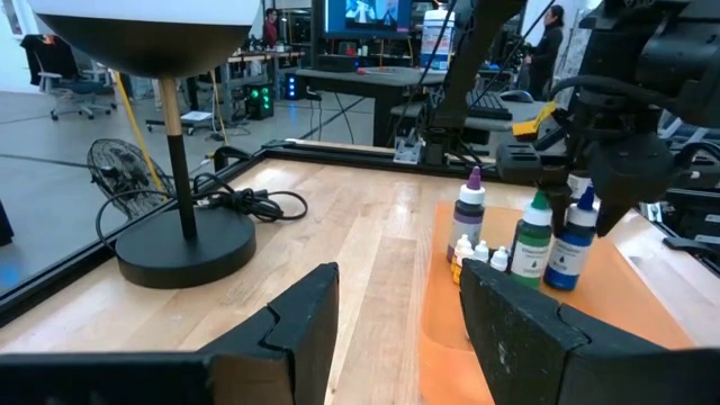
The small bottle located at (x=568, y=257) lies to the gripper's right.
The range from the camera to the small bottle located at (x=568, y=257) is 39.3 centimeters.
